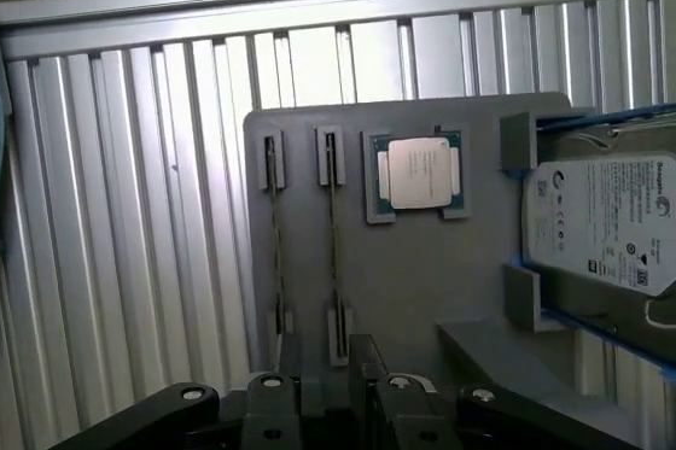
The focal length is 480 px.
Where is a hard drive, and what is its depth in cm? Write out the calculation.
Pixel: (599, 193)
Edges: (598, 116), (598, 331)
Size in the image = 331 − 116 = 215 px
Actual size ≈ 10.5 cm
Distance = focal length × actual size / size in the image = 480 × 10.5 / 215 = 23.4 cm
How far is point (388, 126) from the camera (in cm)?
29.9
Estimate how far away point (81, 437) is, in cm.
8.5
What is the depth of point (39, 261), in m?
0.314
